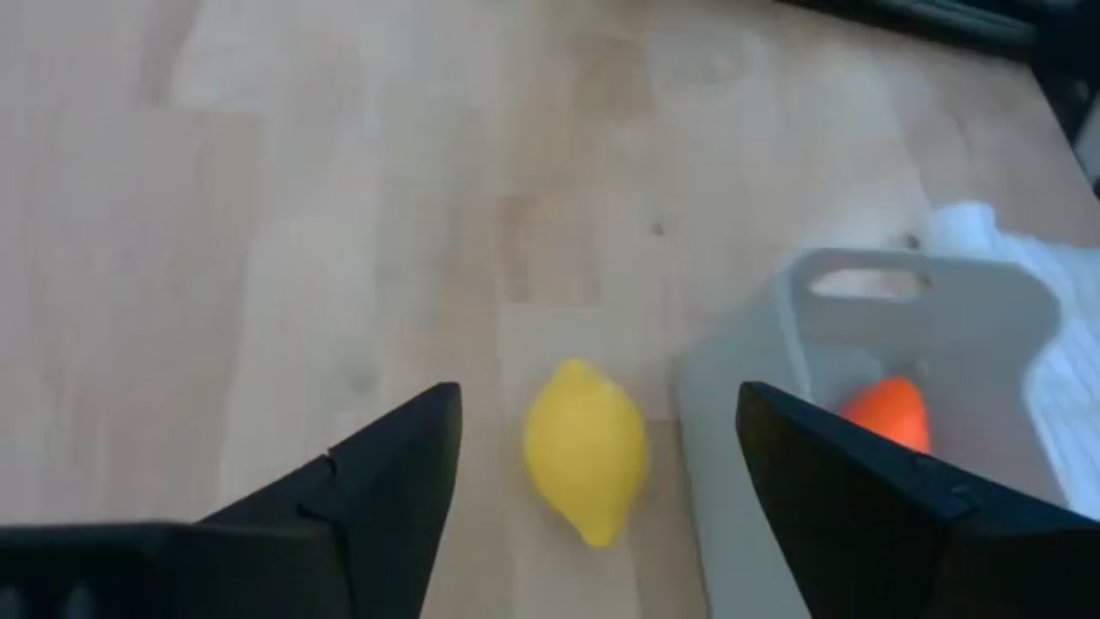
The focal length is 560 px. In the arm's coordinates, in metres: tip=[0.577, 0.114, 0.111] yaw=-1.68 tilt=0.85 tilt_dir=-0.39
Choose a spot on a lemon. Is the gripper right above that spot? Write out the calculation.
Lemon: pixel (585, 451)
Spot straight below the gripper: (494, 492)
Gap right in the image ≈ 0.021 m
Gap up in the image ≈ 0.008 m
Image right, in the arm's axes = (cos(yaw), sin(yaw)) = (cos(-1.68), sin(-1.68)) = (-0.109, -0.994)
Image up, in the arm's axes = (-sin(yaw), cos(yaw)) = (0.994, -0.109)
Move = gap right × image right + gap up × image up = 0.021 × (-0.109, -0.994) + 0.008 × (0.994, -0.109) = (0.006, -0.022) m
Goal = tip + move = (0.577, 0.114) + (0.006, -0.022) = (0.583, 0.092) m
Distance to move = √(0.006² + (-0.022)²) = 0.023 m
Lined up (within 0.02 m)? 0.023 ≥ 0.02, so no
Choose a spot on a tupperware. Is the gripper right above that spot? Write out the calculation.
Tupperware: pixel (963, 327)
Spot straight below the gripper: (494, 492)
Gap right in the image ≈ 0.192 m
Gap up in the image ≈ 0.070 m
Image right, in the arm's axes = (cos(yaw), sin(yaw)) = (cos(-1.68), sin(-1.68)) = (-0.109, -0.994)
Image up, in the arm's axes = (-sin(yaw), cos(yaw)) = (0.994, -0.109)
Move = gap right × image right + gap up × image up = 0.192 × (-0.109, -0.994) + 0.070 × (0.994, -0.109) = (0.049, -0.198) m
Goal = tip + move = (0.577, 0.114) + (0.049, -0.198) = (0.626, -0.084) m
Distance to move = √(0.049² + (-0.198)²) = 0.204 m
Lined up (within 0.02 m)? 0.204 ≥ 0.02, so no
